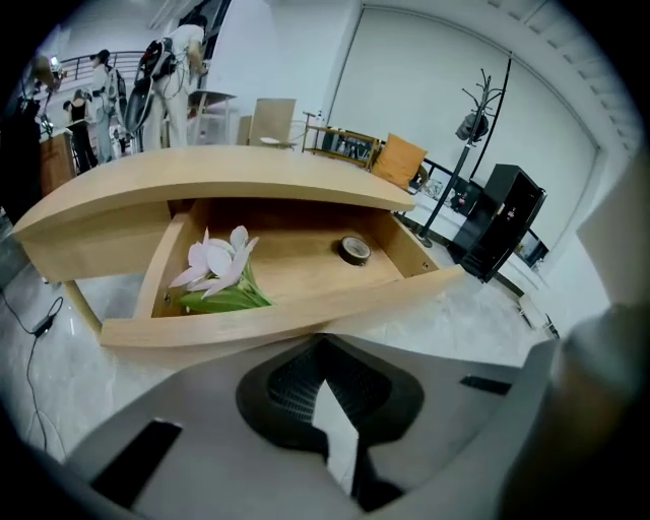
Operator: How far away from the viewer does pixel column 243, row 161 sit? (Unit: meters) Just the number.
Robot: 0.193
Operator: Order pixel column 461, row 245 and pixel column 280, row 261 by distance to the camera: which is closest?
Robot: pixel column 280, row 261
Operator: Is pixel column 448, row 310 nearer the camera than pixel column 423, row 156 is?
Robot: yes
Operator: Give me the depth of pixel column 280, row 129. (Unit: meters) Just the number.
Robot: 1.462
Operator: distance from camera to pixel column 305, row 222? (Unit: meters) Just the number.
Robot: 0.277
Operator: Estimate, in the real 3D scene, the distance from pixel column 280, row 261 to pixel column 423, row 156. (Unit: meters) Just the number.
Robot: 1.610
